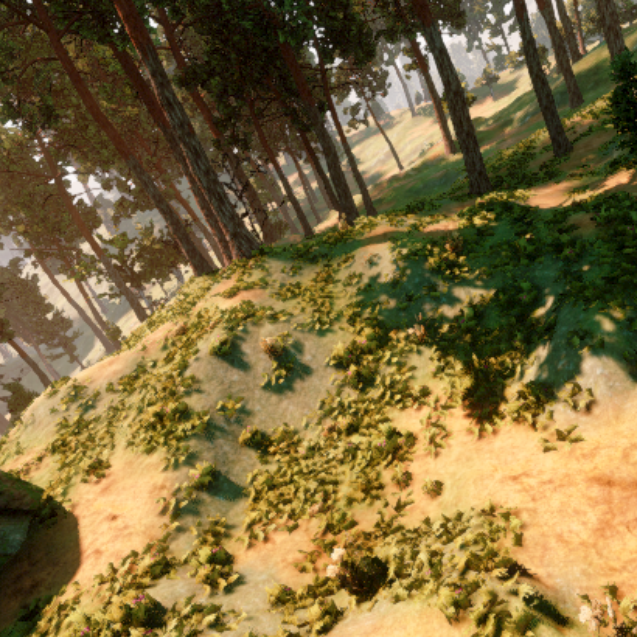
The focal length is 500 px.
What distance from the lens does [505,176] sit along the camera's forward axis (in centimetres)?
2235

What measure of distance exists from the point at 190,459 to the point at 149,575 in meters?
2.96

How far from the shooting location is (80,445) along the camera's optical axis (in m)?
14.7

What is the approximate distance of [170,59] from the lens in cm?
6533

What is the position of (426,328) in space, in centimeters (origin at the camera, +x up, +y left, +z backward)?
(-24, -298, -1331)

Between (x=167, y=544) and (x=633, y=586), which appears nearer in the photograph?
(x=633, y=586)

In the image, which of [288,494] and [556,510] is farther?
[288,494]

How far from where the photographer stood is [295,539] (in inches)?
400

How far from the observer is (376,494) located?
10.1 meters

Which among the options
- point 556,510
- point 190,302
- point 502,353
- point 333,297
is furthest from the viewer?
point 190,302

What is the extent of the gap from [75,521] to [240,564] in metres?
4.52

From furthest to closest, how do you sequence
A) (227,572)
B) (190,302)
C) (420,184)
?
(420,184) → (190,302) → (227,572)

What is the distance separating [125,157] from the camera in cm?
2811

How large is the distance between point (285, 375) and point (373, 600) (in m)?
7.15

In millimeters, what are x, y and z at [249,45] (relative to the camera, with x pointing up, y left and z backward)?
(21482, 5310, -38341)

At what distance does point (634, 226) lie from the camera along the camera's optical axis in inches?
401

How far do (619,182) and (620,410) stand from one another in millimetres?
9896

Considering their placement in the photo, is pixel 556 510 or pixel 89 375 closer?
pixel 556 510

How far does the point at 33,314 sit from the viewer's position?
72.2m

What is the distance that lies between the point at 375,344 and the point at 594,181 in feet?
33.4

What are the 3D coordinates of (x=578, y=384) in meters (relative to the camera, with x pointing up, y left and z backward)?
(-1.20, -4.78, -8.69)

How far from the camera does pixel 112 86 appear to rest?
1691 inches

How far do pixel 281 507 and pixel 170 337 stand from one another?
24.5 ft
